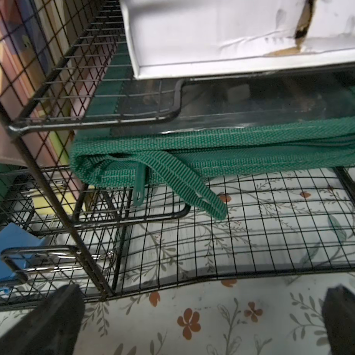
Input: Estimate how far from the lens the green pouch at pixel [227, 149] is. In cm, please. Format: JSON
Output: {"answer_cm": 14.1}
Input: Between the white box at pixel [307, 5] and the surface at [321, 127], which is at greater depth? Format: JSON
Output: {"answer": "surface at [321, 127]"}
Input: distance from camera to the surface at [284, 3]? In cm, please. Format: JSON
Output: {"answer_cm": 10.1}
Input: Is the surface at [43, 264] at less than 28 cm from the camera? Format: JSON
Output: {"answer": true}
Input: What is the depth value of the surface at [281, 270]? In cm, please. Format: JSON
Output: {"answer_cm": 20.0}
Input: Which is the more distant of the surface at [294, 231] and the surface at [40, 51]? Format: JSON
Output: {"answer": "surface at [294, 231]"}
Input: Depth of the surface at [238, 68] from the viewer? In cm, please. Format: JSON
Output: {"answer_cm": 11.4}
